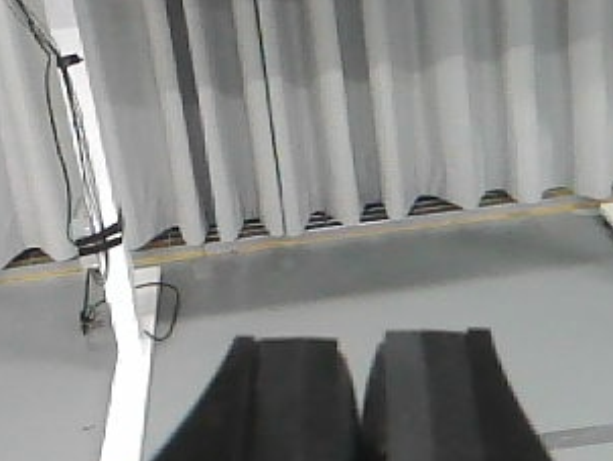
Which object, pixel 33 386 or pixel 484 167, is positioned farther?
pixel 484 167

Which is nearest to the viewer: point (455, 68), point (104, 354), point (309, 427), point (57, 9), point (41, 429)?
point (309, 427)

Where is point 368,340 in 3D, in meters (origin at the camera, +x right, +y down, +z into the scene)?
(0.116, 0.203, 1.879)

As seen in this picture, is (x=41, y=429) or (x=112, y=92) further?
(x=112, y=92)

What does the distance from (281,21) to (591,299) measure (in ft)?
2.755

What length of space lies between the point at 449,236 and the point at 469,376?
2.156 m

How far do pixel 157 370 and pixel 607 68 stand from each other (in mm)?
1166

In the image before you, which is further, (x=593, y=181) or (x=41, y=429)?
(x=593, y=181)

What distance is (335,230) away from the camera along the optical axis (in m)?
2.283

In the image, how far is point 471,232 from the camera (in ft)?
7.368

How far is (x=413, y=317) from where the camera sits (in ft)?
6.283

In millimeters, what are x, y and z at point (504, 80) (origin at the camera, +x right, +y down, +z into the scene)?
(438, -332, 2177)

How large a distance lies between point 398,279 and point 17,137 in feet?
2.856

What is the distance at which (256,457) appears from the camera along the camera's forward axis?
0.096m

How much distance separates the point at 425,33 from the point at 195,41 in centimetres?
49.0

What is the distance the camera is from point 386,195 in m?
2.258

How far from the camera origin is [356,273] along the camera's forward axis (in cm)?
212.7

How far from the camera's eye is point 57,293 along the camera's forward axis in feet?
7.180

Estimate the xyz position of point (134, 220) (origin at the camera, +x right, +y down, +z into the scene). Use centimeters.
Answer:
(-38.0, -2.4, 225.7)

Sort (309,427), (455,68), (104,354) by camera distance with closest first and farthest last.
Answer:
(309,427)
(104,354)
(455,68)

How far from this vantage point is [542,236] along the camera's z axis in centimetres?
219.0

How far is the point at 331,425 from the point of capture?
0.100 metres

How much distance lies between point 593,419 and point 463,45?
2.869ft
